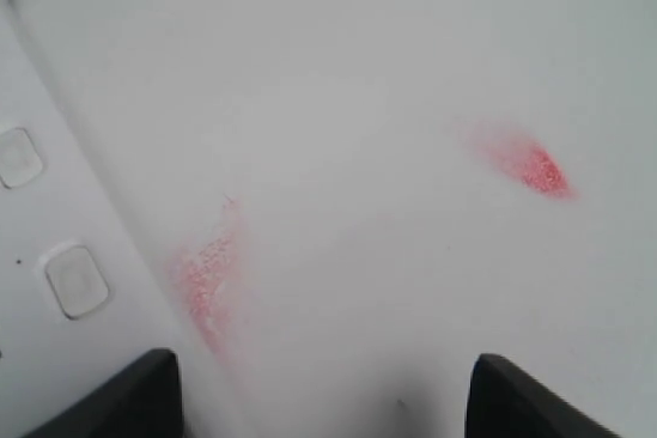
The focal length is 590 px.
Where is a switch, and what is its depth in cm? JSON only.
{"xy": [80, 287], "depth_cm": 13.4}
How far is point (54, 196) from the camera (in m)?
0.15
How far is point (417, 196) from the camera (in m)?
0.16
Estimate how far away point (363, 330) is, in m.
0.15
